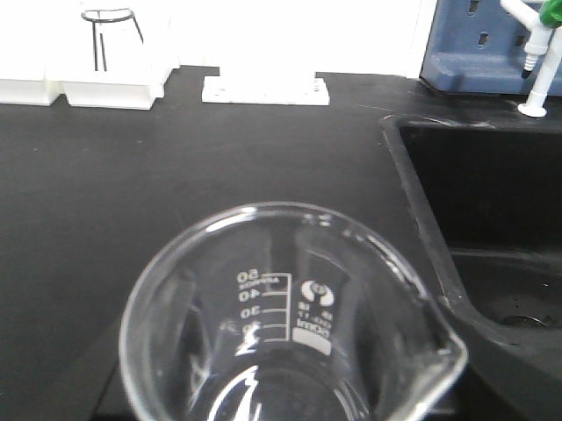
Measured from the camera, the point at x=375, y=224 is 50.7 centimeters away.
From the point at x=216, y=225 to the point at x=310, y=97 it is 68.2 centimeters.
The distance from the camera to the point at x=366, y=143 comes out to 66.3 centimeters.
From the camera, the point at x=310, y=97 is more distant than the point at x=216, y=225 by 65.4 centimeters.
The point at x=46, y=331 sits 37.4 centimeters from the camera.
